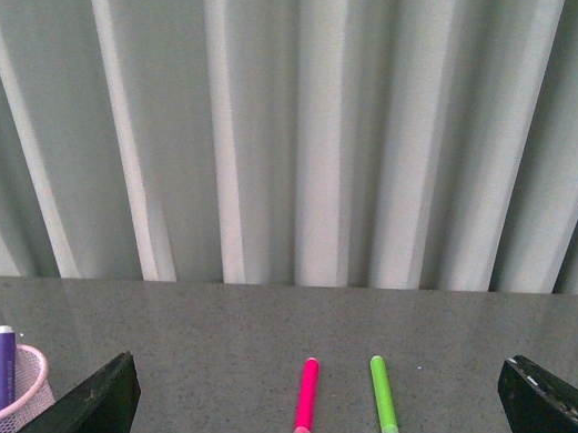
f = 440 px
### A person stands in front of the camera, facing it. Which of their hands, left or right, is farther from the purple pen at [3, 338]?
left

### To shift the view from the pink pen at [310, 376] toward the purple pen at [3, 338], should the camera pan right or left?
left

